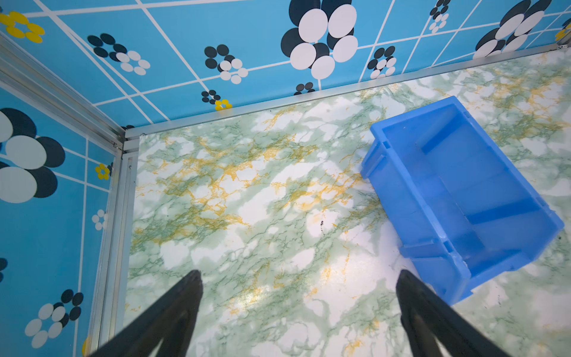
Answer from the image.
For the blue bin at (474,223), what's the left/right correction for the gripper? 31.1 cm right.
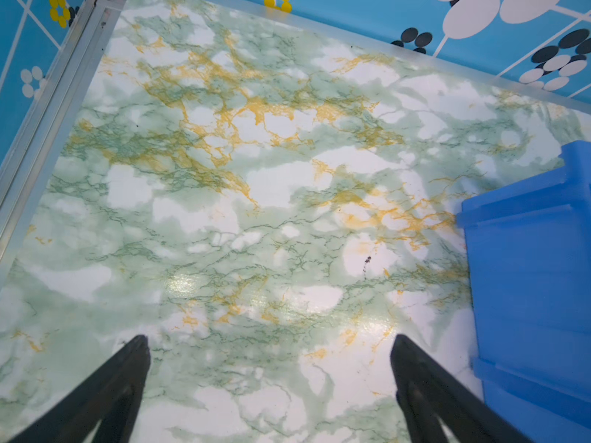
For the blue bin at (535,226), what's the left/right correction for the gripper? 22.8 cm right.
